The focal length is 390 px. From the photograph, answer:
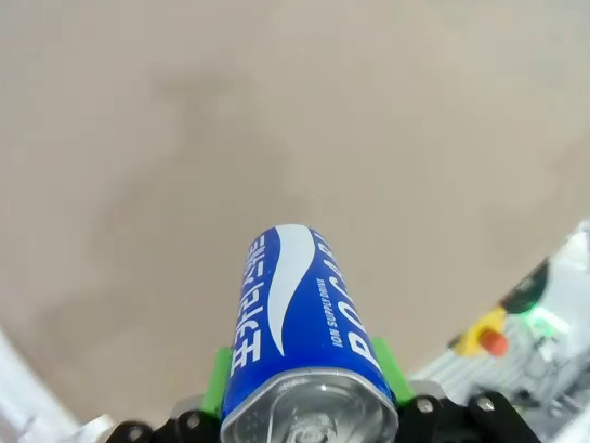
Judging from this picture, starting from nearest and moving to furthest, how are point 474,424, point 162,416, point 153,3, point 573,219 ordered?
point 474,424, point 153,3, point 162,416, point 573,219

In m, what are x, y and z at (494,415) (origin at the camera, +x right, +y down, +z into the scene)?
(0.056, 0.053, 0.090)

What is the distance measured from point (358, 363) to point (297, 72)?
0.292 m

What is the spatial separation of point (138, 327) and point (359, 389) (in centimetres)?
29.1

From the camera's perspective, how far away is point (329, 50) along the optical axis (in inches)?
13.45

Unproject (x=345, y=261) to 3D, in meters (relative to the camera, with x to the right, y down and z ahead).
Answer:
(0.050, 0.039, 0.378)

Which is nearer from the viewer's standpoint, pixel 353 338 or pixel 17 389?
pixel 353 338

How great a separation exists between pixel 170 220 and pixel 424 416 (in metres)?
0.281

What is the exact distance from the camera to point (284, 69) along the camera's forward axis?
1.096 ft

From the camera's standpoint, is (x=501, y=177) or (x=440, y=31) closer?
(x=440, y=31)

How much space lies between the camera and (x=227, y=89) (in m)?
0.324

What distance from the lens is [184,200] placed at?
1.079 ft

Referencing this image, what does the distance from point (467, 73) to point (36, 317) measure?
507 millimetres

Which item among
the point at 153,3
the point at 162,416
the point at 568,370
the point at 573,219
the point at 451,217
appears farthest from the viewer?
the point at 568,370

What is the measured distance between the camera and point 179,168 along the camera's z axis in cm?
32.3

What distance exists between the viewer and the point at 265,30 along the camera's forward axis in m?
0.324

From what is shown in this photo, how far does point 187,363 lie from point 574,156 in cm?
55.8

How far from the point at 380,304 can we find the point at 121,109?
315 millimetres

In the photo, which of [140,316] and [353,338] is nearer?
[353,338]

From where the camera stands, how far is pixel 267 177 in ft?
1.133

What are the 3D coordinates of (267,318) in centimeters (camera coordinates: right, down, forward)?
(-0.9, 3.2, 12.5)

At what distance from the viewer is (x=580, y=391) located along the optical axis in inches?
29.60

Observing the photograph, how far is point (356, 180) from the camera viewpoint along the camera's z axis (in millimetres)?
368
